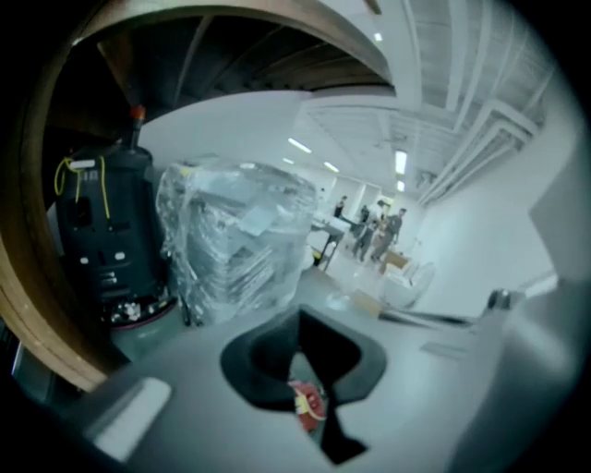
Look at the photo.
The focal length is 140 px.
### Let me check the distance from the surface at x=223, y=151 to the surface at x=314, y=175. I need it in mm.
approximately 3786 mm

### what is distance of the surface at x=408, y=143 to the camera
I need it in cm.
approximately 189.5 cm

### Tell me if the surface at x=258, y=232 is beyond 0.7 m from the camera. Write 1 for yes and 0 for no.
0

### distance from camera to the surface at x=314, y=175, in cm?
approximately 453.3 cm

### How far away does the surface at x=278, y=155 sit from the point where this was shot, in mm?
approximately 1840 mm

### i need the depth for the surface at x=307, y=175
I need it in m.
approximately 4.553 m

